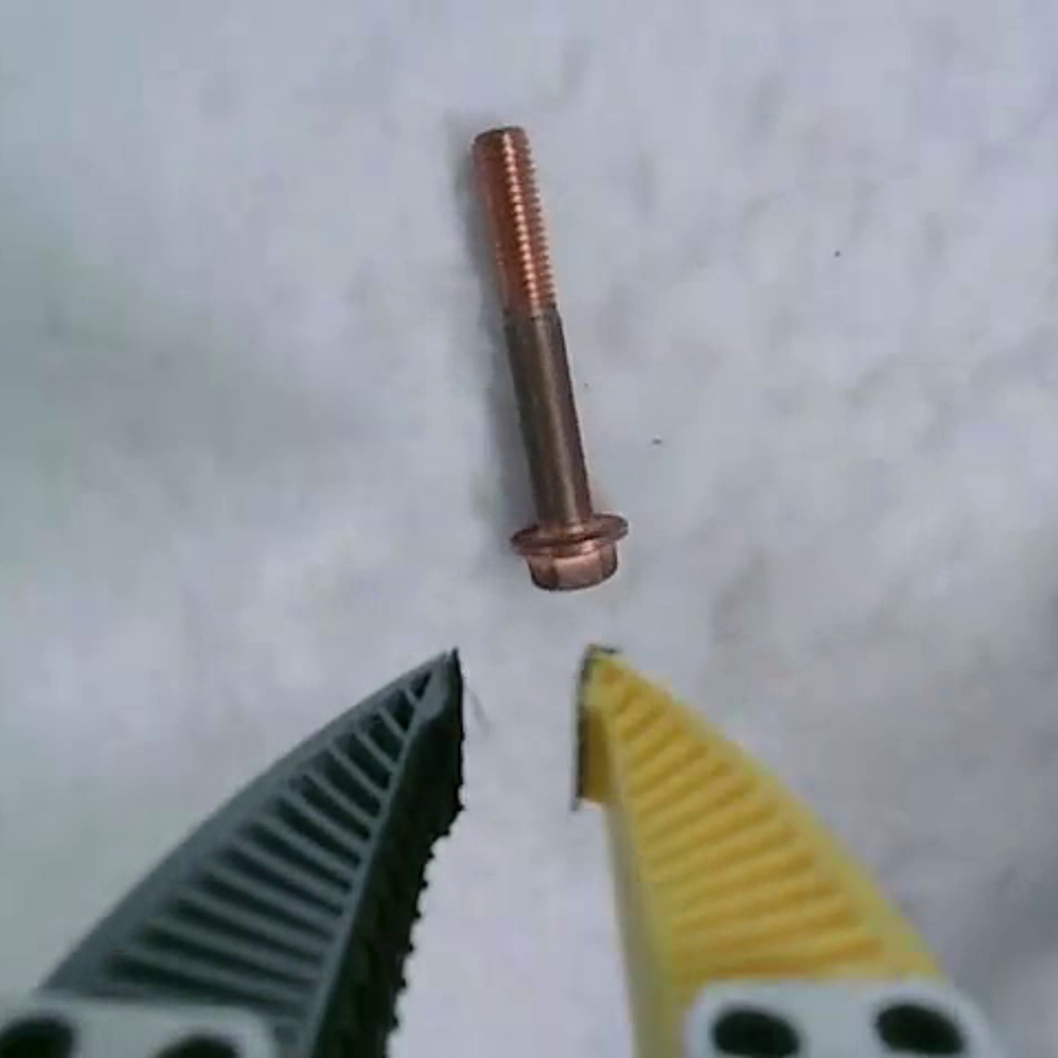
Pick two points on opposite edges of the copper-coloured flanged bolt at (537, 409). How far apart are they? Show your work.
True size ≈ 7.3 cm
Edge pixels: (472, 155), (583, 586)
Size in the image = √((583 − 472)² + (586 − 155)²) = 445 px
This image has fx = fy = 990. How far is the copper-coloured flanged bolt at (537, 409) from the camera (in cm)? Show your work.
Distance = focal length × true size / size in the image = 990 × 7.3 / 445 = 16.2 cm
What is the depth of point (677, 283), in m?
0.168
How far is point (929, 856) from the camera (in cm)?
20.1
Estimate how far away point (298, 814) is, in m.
0.099
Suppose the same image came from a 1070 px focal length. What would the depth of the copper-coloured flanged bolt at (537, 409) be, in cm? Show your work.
Distance = focal length × true size / size in the image = 1070 × 7.3 / 445 = 17.6 cm
